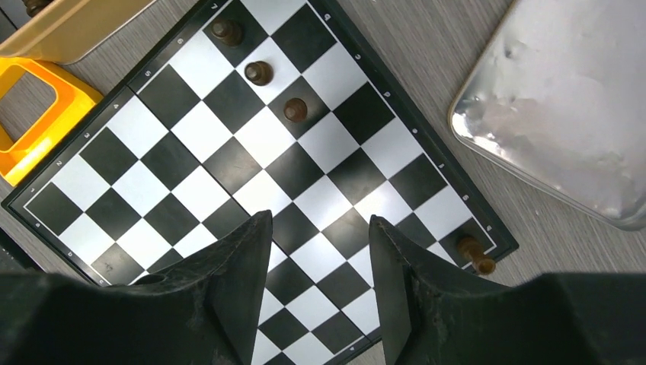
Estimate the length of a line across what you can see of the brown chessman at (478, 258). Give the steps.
Physical size: about 3.2 cm
Endpoints: (462, 239), (491, 272)
Apparent size = sqrt((491 - 462)^2 + (272 - 239)^2) = 44 px
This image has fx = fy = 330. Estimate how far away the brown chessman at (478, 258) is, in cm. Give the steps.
Depth = focal length * physical size / apparent size = 330 * 3.2 / 44 = 24.0 cm
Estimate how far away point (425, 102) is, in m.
0.241
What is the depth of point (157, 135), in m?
0.233
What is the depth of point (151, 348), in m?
0.054
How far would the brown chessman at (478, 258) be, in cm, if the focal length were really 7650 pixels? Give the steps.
Depth = focal length * physical size / apparent size = 7650 * 3.2 / 44 = 556.4 cm
